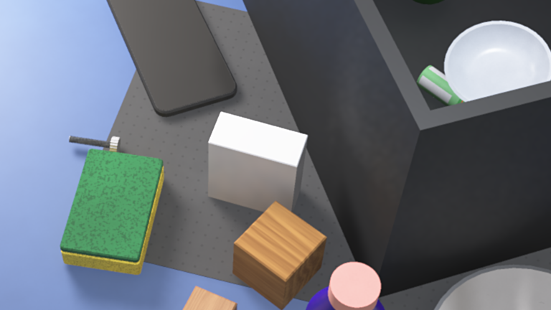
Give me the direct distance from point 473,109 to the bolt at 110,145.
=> 336 mm
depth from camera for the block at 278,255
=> 765 mm
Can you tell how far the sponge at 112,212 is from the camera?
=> 804 mm
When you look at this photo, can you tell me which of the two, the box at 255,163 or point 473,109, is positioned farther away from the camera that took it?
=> The box at 255,163
